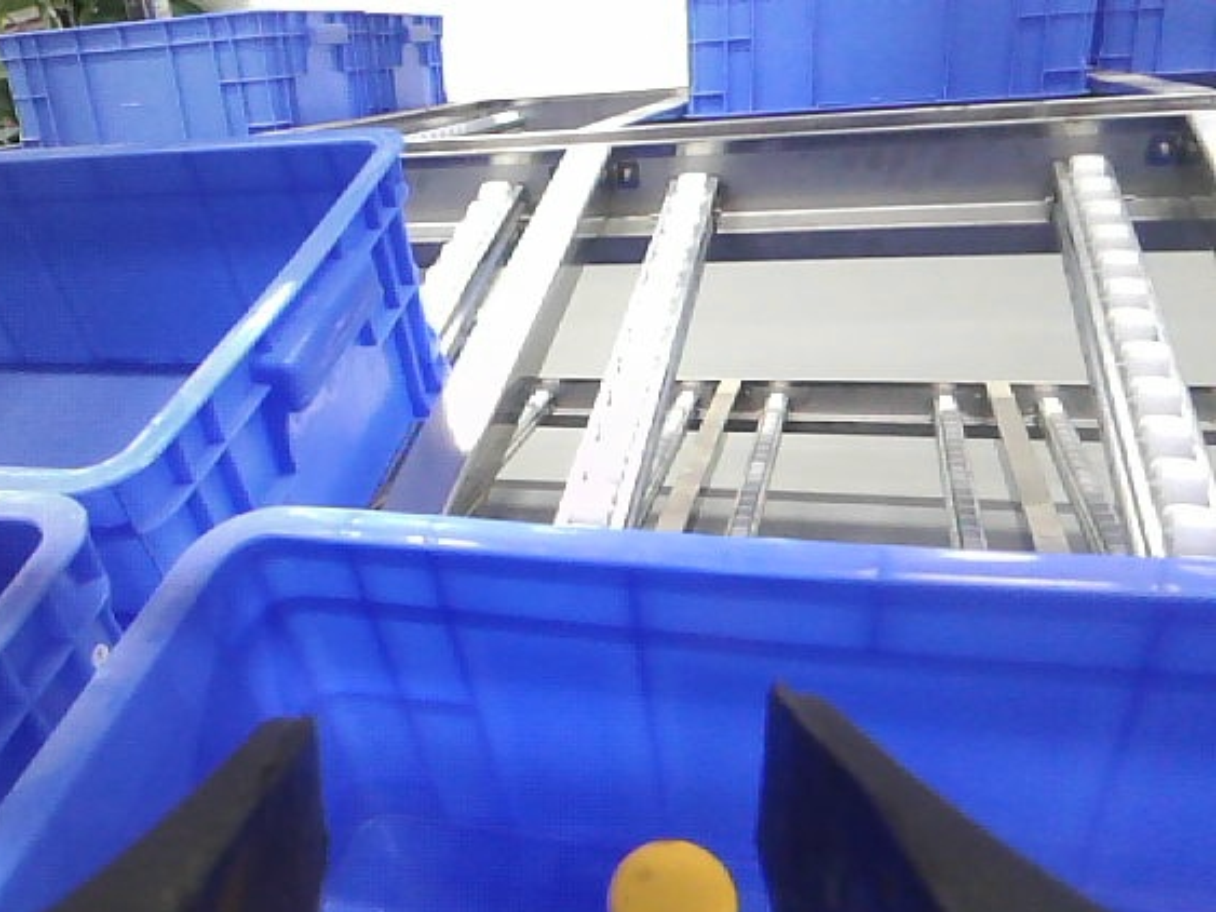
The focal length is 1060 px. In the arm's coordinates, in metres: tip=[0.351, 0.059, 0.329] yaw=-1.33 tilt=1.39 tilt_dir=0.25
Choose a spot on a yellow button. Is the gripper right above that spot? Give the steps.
Yellow button: pixel (672, 904)
Going straight down, the gripper lands: below the image
Error right in the image ~ 0.024 m
Error up in the image ~ 0.130 m
Image right, in the arm's axes = (cos(yaw), sin(yaw)) = (cos(-1.33), sin(-1.33)) = (0.238, -0.971)
Image up, in the arm's axes = (-sin(yaw), cos(yaw)) = (0.971, 0.238)
Move = error right * image right + error up * image up = 0.024 * (0.238, -0.971) + 0.130 * (0.971, 0.238) = (0.132, 0.008) m
Goal = tip + move = (0.351, 0.059) + (0.132, 0.008) = (0.483, 0.067) m
Length of the move = sqrt(0.132**2 + 0.008**2) = 0.132 m
Lined up (within 0.02 m)? 0.132 >= 0.02, so no
